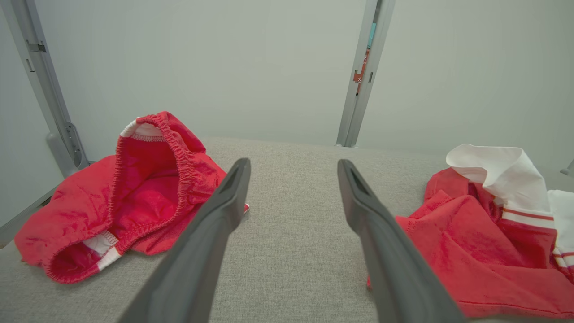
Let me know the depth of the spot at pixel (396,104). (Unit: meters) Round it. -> 0.75 meters.
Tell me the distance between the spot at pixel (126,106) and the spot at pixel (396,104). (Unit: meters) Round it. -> 0.94 meters.
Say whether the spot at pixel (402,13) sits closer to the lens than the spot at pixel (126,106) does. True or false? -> True.
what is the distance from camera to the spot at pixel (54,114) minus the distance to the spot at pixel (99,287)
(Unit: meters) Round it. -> 0.53 meters.
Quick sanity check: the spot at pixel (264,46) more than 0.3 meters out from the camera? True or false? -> True.
